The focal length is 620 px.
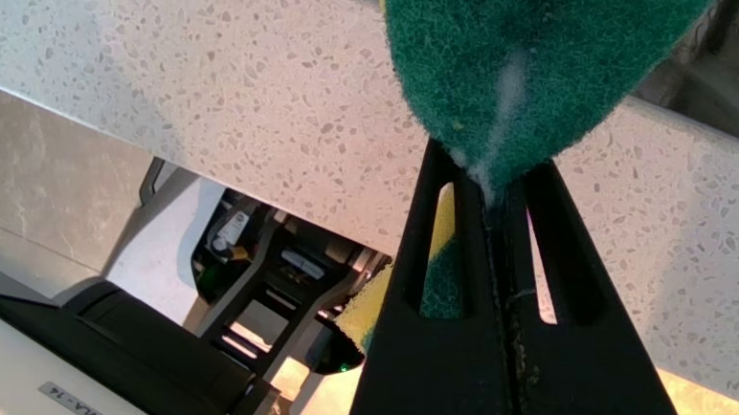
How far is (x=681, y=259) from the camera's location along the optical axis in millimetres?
245

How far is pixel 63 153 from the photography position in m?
1.400

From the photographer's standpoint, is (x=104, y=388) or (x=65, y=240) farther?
(x=65, y=240)

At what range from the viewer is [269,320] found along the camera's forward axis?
996 millimetres

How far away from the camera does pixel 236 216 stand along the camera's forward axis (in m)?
1.066

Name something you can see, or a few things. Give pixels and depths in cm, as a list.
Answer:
- sponge (520,7): 9.5 cm

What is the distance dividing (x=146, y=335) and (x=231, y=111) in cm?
25.0

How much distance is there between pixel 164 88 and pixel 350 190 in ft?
0.311

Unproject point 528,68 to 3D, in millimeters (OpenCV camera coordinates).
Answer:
(26, -23, 97)

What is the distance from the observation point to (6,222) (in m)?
1.506

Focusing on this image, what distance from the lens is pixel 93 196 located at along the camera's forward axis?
55.79 inches

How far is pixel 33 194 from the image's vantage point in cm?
145.8

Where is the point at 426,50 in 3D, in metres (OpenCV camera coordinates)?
(0.009, -0.025, 0.096)

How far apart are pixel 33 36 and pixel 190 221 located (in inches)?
31.13

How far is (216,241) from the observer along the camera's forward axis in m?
1.080

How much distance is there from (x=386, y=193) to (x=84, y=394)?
0.223 metres

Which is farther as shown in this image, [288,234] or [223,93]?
[288,234]

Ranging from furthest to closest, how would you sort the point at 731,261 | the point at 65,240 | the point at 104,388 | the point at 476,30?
the point at 65,240, the point at 104,388, the point at 731,261, the point at 476,30
